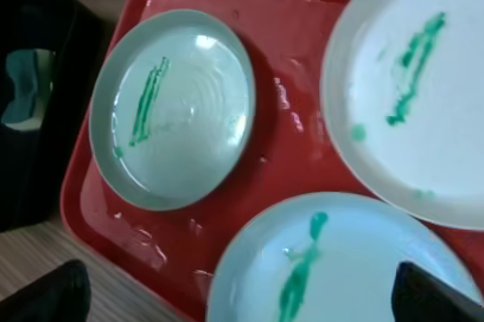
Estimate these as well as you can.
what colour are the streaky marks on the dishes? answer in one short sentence the streaky marks are green.
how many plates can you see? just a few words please three plates
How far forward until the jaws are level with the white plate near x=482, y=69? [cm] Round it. 17 cm.
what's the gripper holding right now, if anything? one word nothing
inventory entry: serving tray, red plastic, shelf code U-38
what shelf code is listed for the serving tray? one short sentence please the serving tray's shelf code is U-38.
